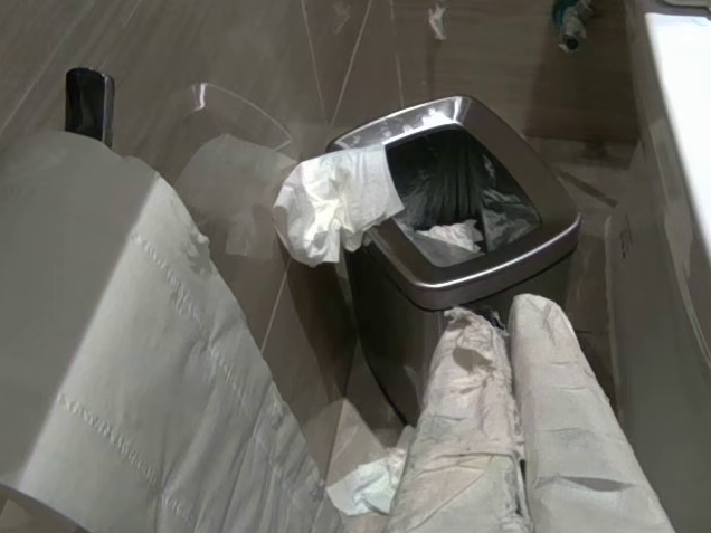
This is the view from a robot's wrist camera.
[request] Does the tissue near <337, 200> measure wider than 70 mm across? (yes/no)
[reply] yes
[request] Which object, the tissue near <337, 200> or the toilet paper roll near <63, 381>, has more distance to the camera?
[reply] tissue
